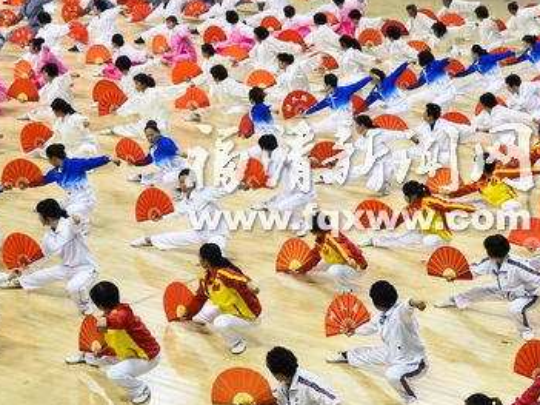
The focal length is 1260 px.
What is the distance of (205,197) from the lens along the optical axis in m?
11.1

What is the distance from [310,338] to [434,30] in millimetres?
9771

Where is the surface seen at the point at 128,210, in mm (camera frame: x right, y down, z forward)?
(-1330, 71, 12046)

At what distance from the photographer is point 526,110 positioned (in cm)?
1468

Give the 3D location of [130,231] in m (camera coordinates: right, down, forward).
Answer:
(-1.25, 0.26, 11.44)

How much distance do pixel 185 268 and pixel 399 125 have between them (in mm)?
3996

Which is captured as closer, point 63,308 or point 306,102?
point 63,308

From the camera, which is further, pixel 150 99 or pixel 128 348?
pixel 150 99

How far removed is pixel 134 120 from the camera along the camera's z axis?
1479 cm

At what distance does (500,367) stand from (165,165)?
453 centimetres

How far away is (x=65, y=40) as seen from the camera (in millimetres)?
19044

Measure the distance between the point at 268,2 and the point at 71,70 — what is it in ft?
14.1

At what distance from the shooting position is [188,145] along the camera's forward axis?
14.3 metres

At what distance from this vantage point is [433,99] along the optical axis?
15367 millimetres

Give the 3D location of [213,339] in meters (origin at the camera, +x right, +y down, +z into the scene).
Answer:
(-0.41, 1.00, 9.27)

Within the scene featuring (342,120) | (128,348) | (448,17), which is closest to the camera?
(128,348)

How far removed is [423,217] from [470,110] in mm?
5525

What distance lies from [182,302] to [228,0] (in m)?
10.9

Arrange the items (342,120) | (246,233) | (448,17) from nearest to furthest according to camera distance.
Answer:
(246,233) < (342,120) < (448,17)

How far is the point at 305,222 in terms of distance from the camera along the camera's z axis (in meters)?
11.8

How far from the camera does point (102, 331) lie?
26.7ft

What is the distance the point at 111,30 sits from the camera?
60.2 ft

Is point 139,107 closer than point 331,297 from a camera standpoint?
No
